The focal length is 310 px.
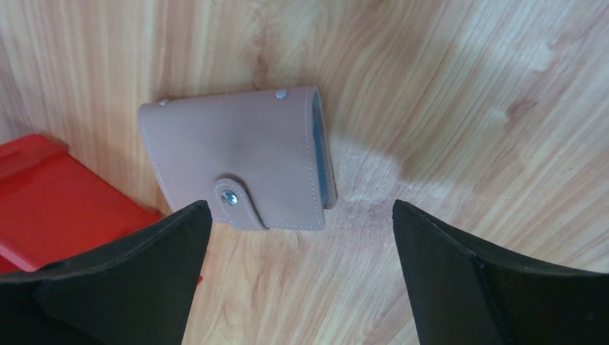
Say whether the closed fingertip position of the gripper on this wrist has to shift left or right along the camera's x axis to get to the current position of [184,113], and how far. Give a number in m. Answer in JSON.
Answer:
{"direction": "left", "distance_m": 0.057}

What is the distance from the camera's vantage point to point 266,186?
168 mm

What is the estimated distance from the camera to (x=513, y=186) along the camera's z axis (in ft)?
0.479

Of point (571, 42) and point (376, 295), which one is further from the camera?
point (376, 295)

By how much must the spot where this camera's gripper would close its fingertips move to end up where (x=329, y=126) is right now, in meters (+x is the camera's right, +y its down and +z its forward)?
(0.021, -0.041, 0.011)

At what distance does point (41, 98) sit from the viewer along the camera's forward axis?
21.6 cm

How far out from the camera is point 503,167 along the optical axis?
0.143 m

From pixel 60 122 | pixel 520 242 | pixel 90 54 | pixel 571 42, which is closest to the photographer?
pixel 571 42

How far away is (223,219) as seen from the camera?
7.56 inches

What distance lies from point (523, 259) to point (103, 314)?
0.333 ft

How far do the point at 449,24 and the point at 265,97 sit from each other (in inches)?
3.37

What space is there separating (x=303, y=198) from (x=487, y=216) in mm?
96

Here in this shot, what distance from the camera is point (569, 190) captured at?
0.457ft

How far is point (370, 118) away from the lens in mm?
152

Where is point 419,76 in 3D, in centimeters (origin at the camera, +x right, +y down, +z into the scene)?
(5.2, -4.2, 13.6)

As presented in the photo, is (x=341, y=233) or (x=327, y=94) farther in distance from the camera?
(x=341, y=233)

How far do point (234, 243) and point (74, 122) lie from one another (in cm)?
14.3

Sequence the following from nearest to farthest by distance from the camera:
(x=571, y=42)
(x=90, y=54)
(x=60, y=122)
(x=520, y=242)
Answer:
(x=571, y=42) → (x=520, y=242) → (x=90, y=54) → (x=60, y=122)

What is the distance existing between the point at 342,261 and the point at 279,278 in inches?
2.16

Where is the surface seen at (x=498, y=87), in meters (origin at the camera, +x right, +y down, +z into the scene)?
(0.083, -0.035, 0.129)

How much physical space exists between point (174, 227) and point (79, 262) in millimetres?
33

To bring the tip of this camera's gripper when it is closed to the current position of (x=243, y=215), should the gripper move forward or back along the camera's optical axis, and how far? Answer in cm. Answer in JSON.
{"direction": "forward", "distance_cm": 2.9}

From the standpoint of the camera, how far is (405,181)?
0.532ft

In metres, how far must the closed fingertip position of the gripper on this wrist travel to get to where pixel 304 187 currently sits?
0.017

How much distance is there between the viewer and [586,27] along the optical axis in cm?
11.2

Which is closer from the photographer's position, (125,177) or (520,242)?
(520,242)

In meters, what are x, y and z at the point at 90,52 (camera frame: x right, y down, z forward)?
(-0.128, -0.072, 0.185)
